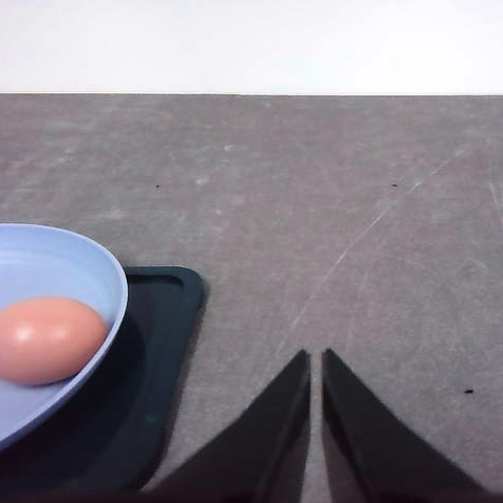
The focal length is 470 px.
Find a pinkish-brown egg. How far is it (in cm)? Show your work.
Position in the image: (38, 341)
Edges: (31, 298), (52, 382)
Apparent size = √((52 - 31)² + (382 - 298)²) = 87 px
Actual size ≈ 4.5 cm
Depth = focal length · actual size / apparent size = 470 · 4.5 / 87 = 24.3 cm
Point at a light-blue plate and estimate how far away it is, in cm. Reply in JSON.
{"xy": [22, 261], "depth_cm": 32.2}
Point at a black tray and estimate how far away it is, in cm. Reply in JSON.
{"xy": [101, 444], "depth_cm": 22.5}
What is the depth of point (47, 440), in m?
0.23
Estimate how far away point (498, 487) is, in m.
0.22
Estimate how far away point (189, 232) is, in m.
0.39
